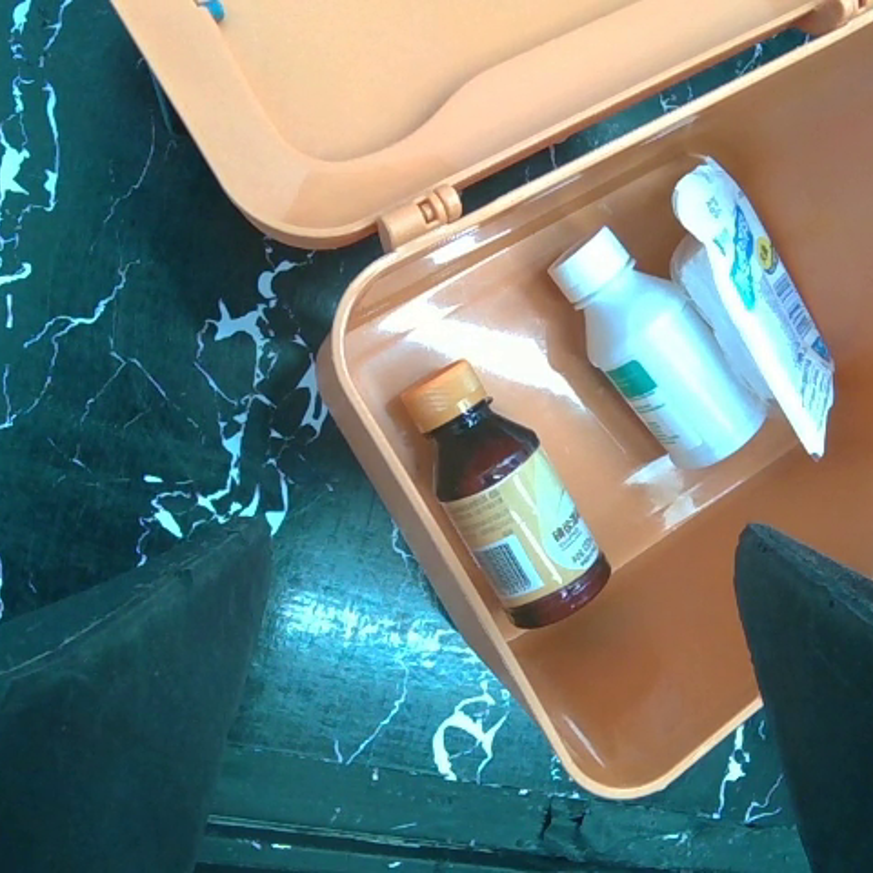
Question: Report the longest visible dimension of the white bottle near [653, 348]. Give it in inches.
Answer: around 3.9 inches

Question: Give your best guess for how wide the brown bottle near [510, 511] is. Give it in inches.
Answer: Roughly 1.6 inches.

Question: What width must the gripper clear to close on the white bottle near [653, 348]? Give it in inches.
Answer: Roughly 1.6 inches.

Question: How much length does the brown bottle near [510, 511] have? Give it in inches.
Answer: Around 3.9 inches long.

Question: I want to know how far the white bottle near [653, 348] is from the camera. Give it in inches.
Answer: Approximately 11.6 inches.

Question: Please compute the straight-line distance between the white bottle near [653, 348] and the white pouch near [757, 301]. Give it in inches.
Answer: About 1.6 inches.

